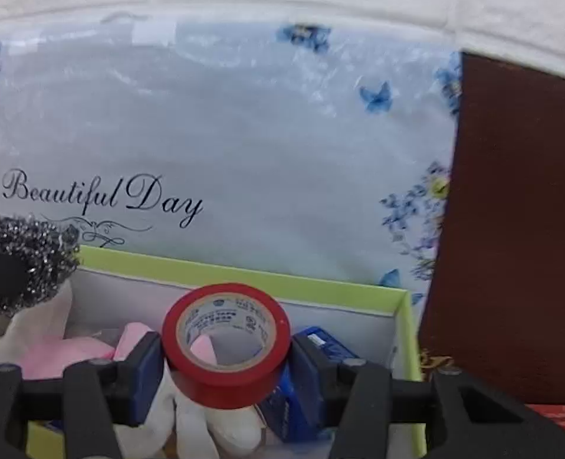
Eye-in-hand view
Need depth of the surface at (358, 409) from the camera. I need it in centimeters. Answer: 7.7
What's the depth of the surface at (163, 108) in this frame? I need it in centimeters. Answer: 26.3
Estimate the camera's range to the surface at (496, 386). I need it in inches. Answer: 12.0
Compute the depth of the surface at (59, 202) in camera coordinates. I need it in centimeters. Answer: 29.9
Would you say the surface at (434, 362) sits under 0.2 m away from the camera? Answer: Nope.
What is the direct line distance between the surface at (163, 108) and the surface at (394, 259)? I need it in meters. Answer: 0.176
